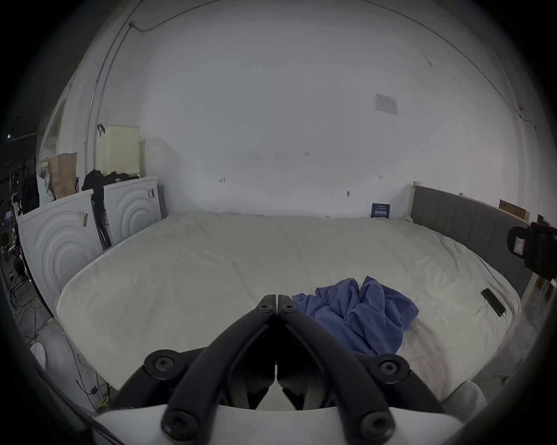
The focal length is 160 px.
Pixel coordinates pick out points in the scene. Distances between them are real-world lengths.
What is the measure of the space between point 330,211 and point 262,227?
58.2cm

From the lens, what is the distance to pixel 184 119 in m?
1.07

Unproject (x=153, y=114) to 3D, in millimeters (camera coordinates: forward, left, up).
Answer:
(1048, 1207, 1055)

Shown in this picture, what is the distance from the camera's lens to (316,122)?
40.57 inches

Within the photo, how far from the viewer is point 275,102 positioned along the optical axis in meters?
1.00

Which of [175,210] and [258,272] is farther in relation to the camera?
[175,210]

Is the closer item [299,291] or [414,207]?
[299,291]

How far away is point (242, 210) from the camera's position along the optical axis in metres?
1.27

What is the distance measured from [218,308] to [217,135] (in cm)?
120.9

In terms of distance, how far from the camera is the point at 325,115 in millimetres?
1009

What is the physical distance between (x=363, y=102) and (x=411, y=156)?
0.60 metres

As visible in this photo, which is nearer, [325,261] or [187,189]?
[325,261]

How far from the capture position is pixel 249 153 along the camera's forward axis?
3.734ft

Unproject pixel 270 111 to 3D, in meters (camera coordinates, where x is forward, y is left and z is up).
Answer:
(1.029, 0.058, 0.817)

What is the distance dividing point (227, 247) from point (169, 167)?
110.0 centimetres

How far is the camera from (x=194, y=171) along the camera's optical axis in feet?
3.96

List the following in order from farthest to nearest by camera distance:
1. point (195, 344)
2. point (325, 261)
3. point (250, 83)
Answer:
point (250, 83)
point (325, 261)
point (195, 344)

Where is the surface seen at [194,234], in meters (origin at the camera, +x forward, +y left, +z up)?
(0.796, 0.441, -0.057)

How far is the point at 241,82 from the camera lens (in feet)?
3.13

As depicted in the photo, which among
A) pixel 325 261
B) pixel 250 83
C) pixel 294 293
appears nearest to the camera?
pixel 294 293

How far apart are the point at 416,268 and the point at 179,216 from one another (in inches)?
56.68

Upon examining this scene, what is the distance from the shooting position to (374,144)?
40.77 inches

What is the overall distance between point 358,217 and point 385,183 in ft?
1.20
